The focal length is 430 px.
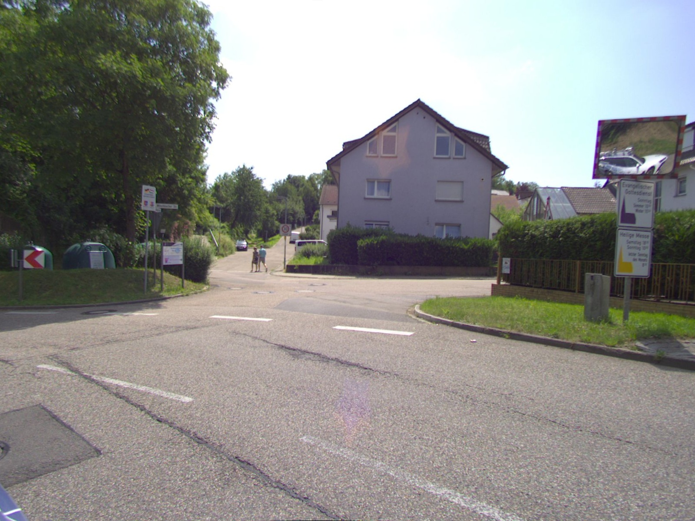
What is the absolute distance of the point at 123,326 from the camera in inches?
338

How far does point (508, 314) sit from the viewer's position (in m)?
8.48

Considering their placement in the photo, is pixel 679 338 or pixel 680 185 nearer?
pixel 679 338

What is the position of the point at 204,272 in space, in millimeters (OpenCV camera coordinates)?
(-6153, 523, 18241)

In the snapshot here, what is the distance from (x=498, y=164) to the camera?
29152 millimetres

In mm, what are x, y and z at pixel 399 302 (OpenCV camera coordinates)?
(1461, 1176, 12469)

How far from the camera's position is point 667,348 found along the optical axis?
6.16 m

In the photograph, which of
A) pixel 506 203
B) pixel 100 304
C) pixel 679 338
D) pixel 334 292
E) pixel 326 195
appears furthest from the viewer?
pixel 506 203

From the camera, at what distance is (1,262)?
14.4 m

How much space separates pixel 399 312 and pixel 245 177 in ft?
232

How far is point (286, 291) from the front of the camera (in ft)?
52.8

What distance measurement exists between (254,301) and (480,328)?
290 inches

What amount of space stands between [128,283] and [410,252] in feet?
50.1

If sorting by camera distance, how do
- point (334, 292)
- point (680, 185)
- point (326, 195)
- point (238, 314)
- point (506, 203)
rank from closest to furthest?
point (238, 314)
point (334, 292)
point (680, 185)
point (326, 195)
point (506, 203)

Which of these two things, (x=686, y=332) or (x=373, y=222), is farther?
(x=373, y=222)

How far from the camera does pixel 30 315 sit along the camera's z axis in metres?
10.5

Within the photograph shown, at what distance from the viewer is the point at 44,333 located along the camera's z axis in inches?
311

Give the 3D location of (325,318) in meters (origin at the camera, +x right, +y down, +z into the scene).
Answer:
(-0.50, 1.23, 9.36)

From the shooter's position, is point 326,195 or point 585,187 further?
point 326,195

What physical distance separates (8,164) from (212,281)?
33.1 ft

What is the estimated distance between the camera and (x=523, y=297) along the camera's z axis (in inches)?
466

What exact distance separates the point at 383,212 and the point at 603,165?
74.2 feet

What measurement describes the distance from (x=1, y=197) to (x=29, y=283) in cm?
802
